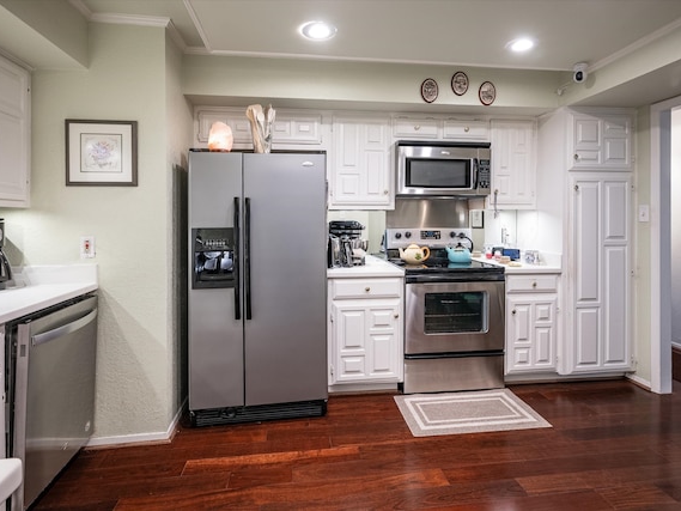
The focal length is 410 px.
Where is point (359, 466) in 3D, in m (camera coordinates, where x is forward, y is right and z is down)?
(2.13, 0.10, 1.10)

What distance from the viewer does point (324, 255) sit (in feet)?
8.69

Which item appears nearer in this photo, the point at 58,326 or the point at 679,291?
the point at 58,326

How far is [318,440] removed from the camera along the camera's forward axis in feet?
7.84

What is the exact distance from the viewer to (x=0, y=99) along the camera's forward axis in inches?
80.8

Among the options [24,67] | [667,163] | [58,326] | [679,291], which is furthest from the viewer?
[679,291]

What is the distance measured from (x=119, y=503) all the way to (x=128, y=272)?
1.15 m

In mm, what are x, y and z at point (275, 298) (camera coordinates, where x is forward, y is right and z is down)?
(2579, -405, 271)

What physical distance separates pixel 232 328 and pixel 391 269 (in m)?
1.19

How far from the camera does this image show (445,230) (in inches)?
142

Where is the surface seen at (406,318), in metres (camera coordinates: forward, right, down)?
(2.98, 0.48, 0.46)

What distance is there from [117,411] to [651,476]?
9.35 ft

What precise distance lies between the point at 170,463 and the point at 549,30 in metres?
3.23

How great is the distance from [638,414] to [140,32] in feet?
12.7

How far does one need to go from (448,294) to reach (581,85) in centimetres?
181

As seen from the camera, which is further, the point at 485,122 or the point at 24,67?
the point at 485,122

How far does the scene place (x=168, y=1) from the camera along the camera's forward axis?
2154 millimetres

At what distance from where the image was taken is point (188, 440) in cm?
241

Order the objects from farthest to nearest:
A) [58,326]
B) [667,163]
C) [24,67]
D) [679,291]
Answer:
[679,291] > [667,163] > [24,67] > [58,326]

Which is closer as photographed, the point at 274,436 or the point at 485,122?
the point at 274,436

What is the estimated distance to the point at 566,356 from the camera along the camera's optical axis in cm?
315

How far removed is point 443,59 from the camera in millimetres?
2782

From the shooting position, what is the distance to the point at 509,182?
11.2 feet
